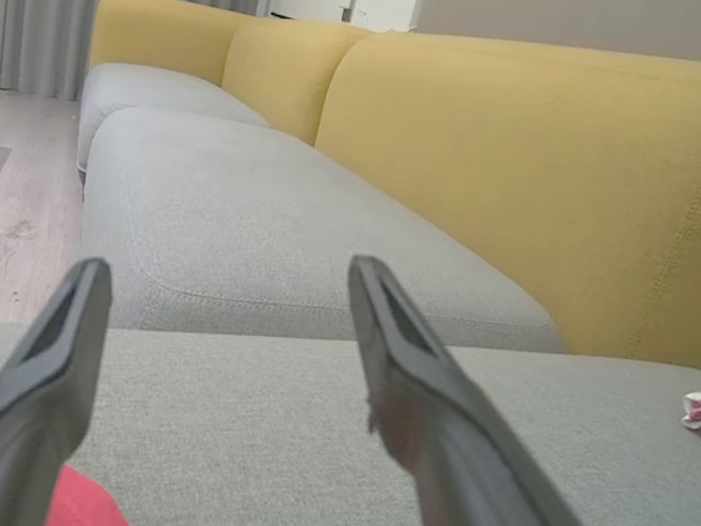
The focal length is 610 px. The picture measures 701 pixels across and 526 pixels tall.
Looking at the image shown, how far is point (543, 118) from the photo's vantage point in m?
0.961

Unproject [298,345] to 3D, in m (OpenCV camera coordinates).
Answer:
(-0.040, 0.062, 0.467)

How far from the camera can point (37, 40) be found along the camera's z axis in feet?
9.714

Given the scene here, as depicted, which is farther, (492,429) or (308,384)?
(308,384)

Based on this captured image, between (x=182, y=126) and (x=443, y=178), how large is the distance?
54.5 cm

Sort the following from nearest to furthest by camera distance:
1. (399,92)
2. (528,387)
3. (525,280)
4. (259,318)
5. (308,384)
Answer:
(308,384)
(528,387)
(259,318)
(525,280)
(399,92)

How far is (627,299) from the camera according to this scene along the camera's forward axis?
2.690 feet

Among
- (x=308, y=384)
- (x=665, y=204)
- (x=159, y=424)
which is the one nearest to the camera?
(x=159, y=424)

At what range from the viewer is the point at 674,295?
80.1 centimetres

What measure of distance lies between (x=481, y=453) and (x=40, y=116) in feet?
9.652

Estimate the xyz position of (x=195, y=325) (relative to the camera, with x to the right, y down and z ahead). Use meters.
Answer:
(-0.155, 0.063, 0.598)

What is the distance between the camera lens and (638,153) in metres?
0.819

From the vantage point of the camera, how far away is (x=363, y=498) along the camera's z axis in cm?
31.1

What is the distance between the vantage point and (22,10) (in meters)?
2.877

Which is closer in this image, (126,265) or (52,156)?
(126,265)

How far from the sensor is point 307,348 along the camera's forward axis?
46.2 cm

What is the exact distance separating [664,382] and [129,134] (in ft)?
3.161

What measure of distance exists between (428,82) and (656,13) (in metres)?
0.412

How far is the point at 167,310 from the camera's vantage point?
23.42 inches

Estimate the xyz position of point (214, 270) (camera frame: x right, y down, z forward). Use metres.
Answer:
(-0.144, 0.008, 0.634)

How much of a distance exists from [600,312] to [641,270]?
72 mm

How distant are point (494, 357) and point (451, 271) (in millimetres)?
266

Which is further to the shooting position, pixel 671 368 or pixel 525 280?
pixel 525 280
